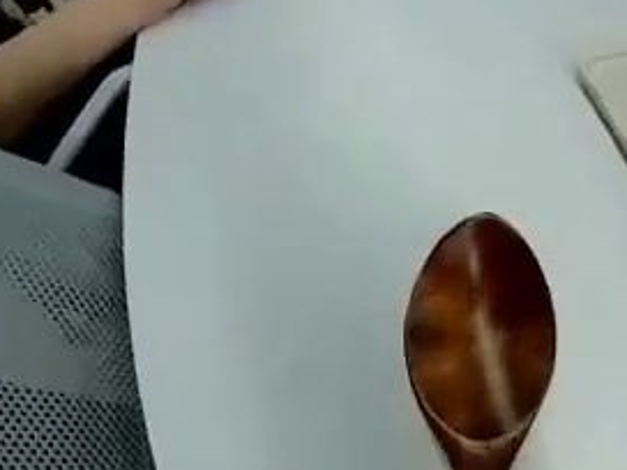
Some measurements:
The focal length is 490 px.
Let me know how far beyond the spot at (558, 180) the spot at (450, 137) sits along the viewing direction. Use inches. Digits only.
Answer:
1.0
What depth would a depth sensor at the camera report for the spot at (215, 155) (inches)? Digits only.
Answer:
8.9
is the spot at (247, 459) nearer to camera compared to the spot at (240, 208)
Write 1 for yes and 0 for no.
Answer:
1
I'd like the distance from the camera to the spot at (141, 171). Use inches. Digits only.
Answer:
9.7
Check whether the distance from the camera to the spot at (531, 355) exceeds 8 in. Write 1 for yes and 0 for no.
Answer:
0
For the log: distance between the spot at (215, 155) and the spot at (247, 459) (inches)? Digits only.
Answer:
5.3
